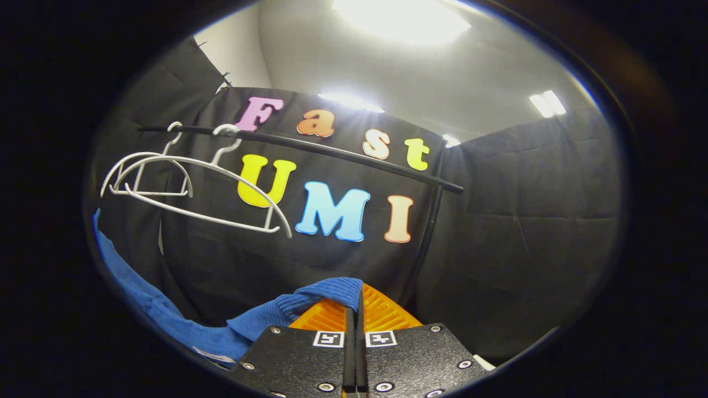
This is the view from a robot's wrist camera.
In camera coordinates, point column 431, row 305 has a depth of 718 millimeters.
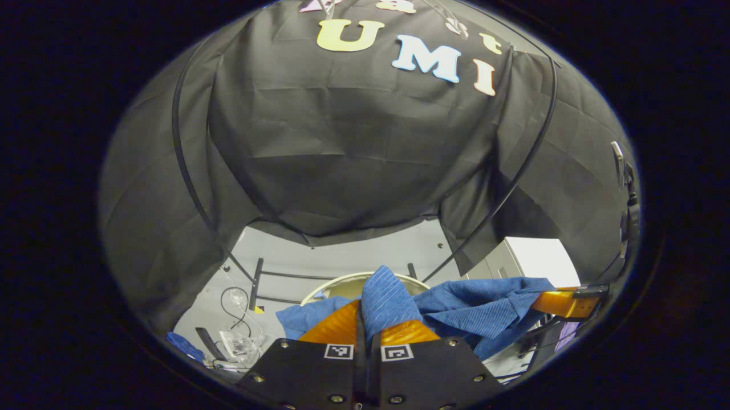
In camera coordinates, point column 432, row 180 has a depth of 990 millimeters.
